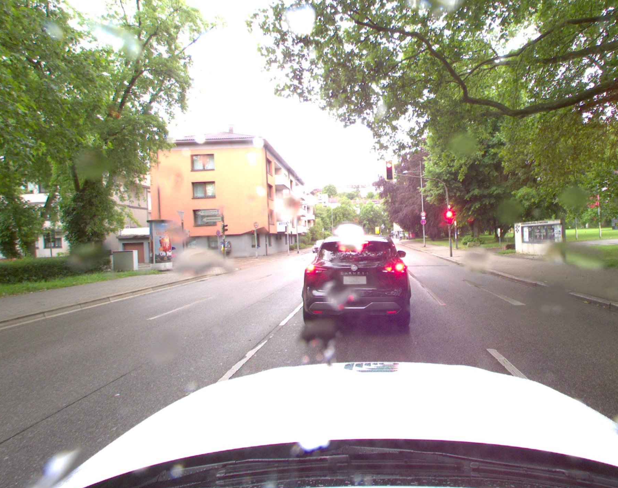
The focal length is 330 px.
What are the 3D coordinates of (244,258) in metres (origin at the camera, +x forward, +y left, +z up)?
(35.01, 6.06, -1.39)

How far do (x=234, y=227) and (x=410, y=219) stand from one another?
32.7 meters

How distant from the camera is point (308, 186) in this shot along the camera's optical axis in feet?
217

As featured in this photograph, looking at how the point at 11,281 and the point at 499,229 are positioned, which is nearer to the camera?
the point at 11,281

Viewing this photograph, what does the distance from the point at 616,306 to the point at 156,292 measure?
1347 centimetres

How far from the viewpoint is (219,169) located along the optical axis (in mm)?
35731

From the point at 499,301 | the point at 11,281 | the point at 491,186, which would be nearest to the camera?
the point at 499,301

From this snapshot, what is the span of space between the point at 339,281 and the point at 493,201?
2973 centimetres

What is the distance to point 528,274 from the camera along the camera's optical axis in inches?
414

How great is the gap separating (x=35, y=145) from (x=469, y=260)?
17555 mm

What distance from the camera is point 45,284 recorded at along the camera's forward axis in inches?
568

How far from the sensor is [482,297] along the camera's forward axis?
25.1ft

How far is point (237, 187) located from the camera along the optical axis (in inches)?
1397

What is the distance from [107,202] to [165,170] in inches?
734

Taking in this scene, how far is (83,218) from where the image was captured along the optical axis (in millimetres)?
19332

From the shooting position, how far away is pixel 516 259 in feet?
50.5

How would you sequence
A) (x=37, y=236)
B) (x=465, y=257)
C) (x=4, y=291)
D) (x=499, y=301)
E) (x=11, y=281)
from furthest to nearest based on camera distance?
(x=37, y=236), (x=465, y=257), (x=11, y=281), (x=4, y=291), (x=499, y=301)

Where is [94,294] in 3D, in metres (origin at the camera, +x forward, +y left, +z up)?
(12.06, 6.62, -1.57)

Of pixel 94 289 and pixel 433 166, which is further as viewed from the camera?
pixel 433 166

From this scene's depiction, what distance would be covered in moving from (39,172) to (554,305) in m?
27.3

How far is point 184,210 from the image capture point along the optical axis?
3628cm

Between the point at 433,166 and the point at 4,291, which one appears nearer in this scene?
the point at 4,291

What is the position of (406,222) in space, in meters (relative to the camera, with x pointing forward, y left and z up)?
(57.76, -17.62, 3.75)
